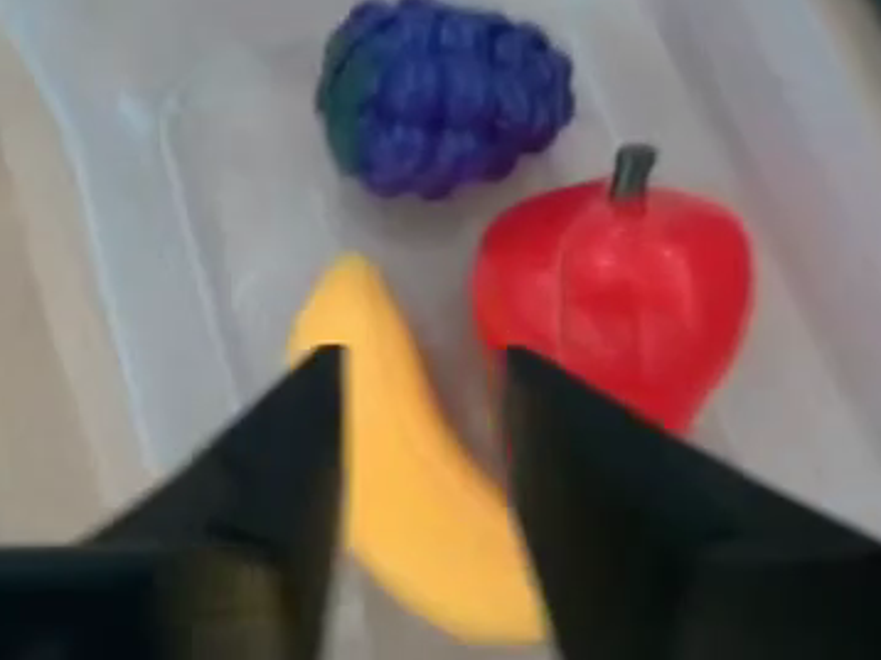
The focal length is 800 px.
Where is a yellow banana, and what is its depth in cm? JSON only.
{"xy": [409, 488], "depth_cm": 16.6}
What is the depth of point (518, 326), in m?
0.16
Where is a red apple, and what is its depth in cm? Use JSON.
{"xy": [616, 291], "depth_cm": 15.2}
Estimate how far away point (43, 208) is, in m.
0.22
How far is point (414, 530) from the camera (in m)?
0.16
